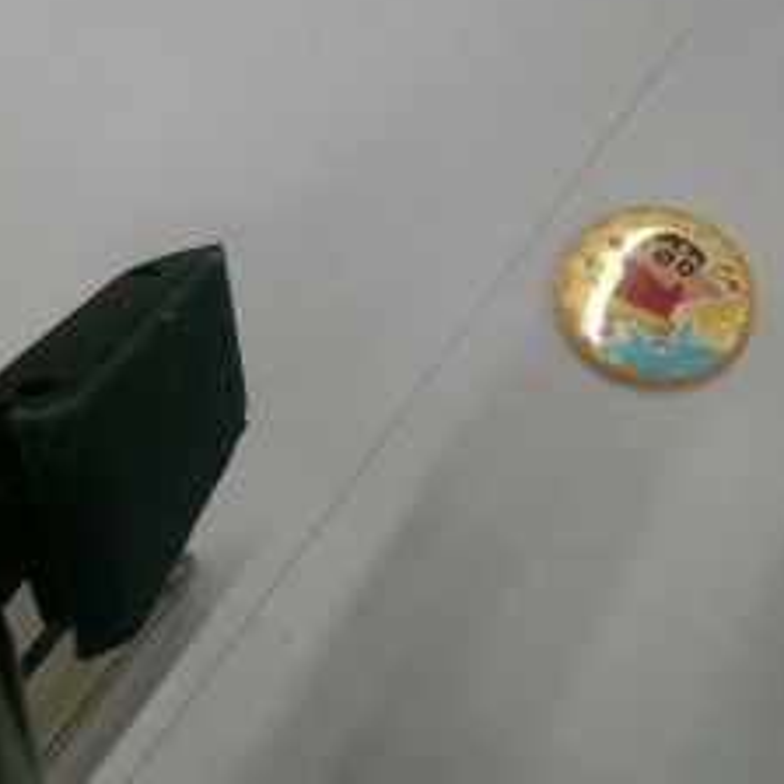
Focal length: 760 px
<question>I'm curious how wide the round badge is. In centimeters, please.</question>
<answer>About 4.4cm across.</answer>
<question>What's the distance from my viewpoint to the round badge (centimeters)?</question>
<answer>Around 16.9cm.</answer>
